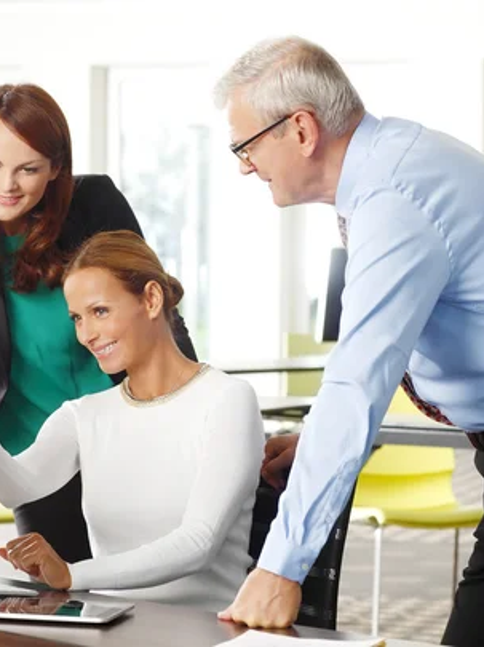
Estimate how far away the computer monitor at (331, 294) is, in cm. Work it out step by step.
Edges: (340, 246), (325, 343)
Real size ≈ 38.7 cm
Size in the image = √((340 - 325)² + (343 - 246)²) = 98 px
Focal length ≈ 1510 px
Distance = focal length · real size / size in the image = 1510 · 38.7 / 98 = 596.3 cm
